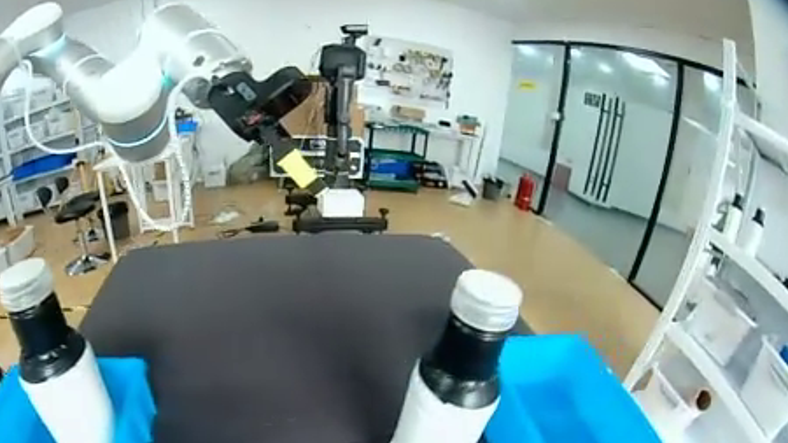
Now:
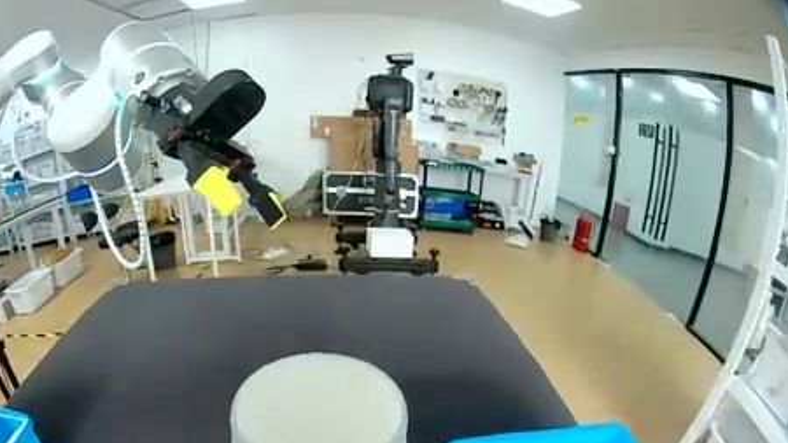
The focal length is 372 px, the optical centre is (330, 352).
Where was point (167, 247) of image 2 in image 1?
[121, 217]
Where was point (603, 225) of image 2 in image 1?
[545, 184]
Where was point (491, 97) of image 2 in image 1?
[436, 62]
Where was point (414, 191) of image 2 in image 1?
[359, 153]
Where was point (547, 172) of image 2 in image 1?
[490, 134]
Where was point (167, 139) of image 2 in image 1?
[246, 122]
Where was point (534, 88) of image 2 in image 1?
[481, 55]
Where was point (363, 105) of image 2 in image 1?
[315, 73]
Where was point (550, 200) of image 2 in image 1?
[493, 160]
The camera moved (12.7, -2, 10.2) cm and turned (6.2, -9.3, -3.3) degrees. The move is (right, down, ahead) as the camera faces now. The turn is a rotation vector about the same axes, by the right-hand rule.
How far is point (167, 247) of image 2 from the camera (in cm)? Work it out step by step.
In image 1: (121, 217)
Lens distortion: too large to triangulate
Depth by eye ~ 253.0 cm
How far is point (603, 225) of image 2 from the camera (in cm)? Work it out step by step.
In image 1: (545, 184)
Lens distortion: too large to triangulate
Depth by eye ~ 318.4 cm
